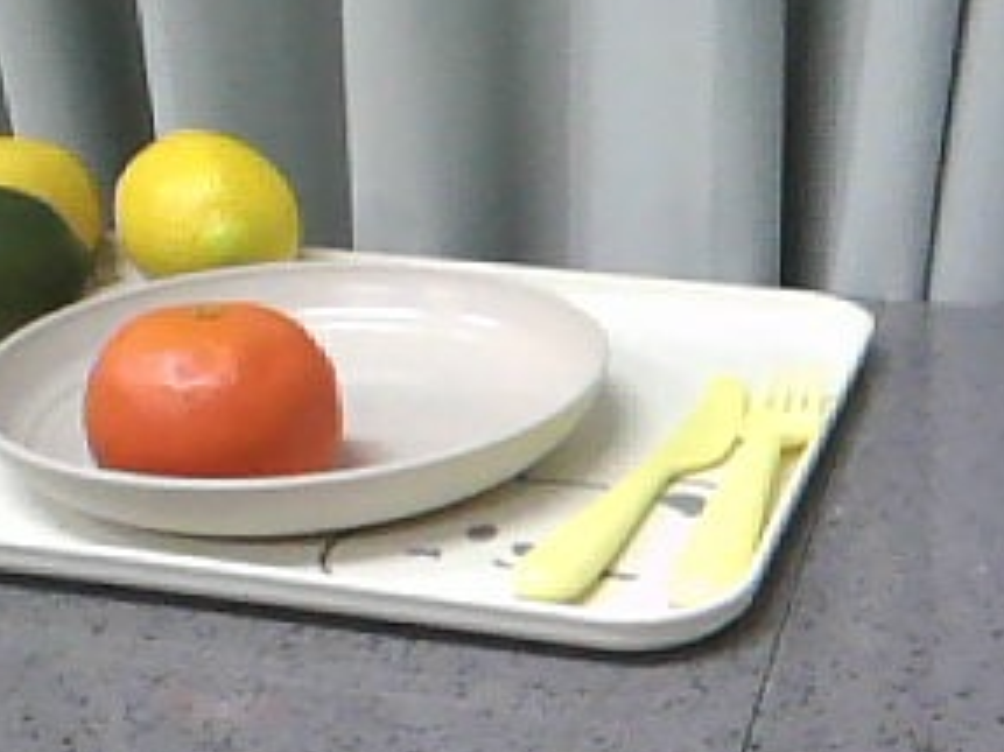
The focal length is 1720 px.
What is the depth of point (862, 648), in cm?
45.6
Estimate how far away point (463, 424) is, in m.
0.582
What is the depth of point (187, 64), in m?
0.745
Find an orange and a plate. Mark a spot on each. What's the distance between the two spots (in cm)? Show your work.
Orange: at (218, 386), depth ≈ 47.9 cm
Plate: at (467, 369), depth ≈ 63.0 cm
Gap across the image ≈ 5.3 cm
Depth gap = 63.0 - 47.9 = 15.1 cm
Distance = √(gap across the image² + depth gap²) = √(5.3² + 15.1²) = 16.0 cm
